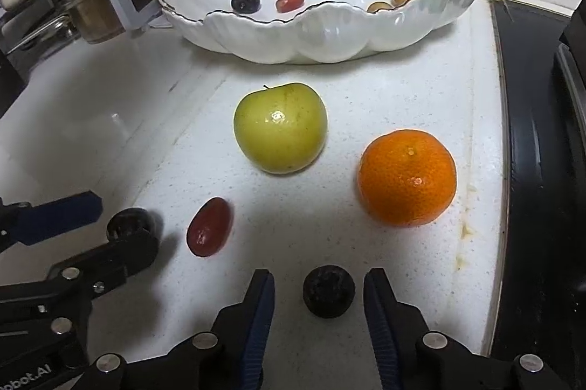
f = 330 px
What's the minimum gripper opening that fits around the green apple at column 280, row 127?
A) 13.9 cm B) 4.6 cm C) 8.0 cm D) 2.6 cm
B) 4.6 cm

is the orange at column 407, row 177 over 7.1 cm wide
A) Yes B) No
B) No

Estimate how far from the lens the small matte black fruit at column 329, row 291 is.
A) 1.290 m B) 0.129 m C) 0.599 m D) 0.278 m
B) 0.129 m

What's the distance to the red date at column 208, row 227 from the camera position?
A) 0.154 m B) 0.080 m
A) 0.154 m

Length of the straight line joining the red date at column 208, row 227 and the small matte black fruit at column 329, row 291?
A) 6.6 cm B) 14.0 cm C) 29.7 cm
A) 6.6 cm

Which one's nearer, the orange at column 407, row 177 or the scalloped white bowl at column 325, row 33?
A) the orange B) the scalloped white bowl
A) the orange

